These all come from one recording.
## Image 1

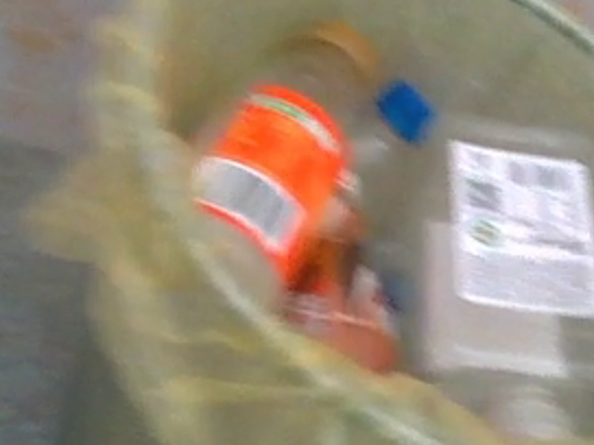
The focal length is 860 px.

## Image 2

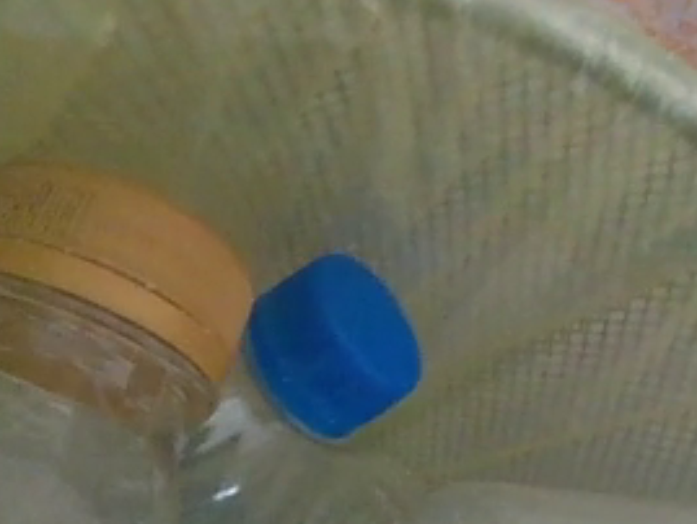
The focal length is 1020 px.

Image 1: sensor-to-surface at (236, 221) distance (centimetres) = 29
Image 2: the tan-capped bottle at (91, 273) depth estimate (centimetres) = 13
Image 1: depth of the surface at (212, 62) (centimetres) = 35
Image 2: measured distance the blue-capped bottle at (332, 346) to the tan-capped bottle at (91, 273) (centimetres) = 6
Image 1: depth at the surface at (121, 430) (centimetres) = 35
